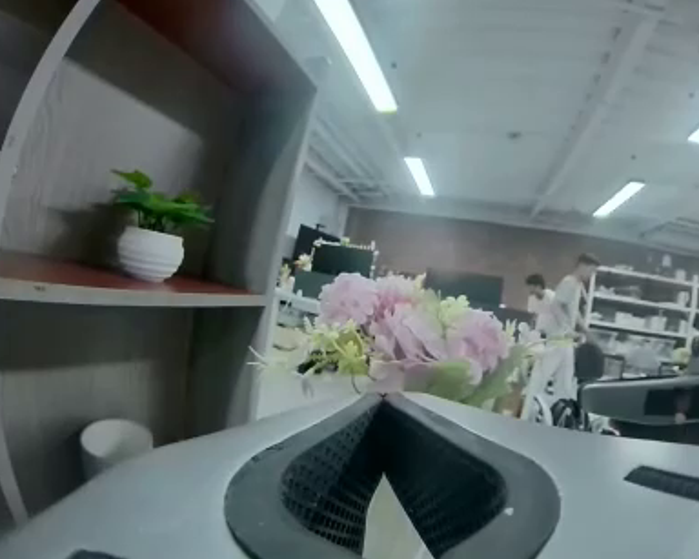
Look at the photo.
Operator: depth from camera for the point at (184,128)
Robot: 11.3 in
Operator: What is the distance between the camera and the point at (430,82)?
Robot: 81.7 in
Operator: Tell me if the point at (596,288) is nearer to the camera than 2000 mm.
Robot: no
